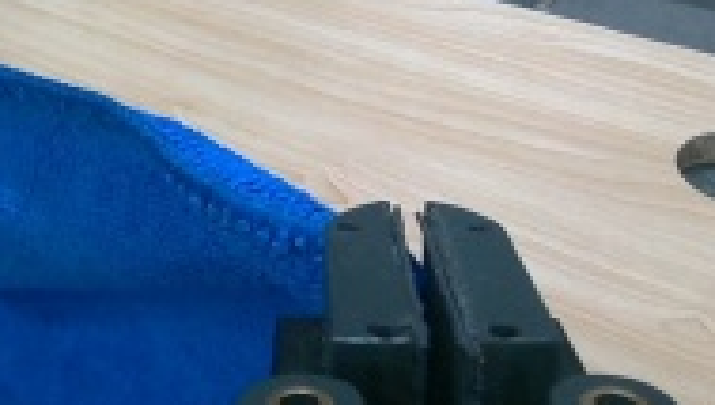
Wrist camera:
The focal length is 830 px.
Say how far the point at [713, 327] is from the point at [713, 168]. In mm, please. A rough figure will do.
92 millimeters

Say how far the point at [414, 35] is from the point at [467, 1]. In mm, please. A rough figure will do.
48 millimeters

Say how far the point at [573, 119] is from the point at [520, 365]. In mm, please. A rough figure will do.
332 millimeters

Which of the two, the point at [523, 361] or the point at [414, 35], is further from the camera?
the point at [414, 35]

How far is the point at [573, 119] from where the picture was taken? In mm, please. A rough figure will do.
392 millimeters

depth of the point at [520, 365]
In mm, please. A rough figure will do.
76 millimeters

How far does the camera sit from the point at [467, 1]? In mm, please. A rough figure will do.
481 millimeters

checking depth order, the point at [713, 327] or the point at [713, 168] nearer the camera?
the point at [713, 327]

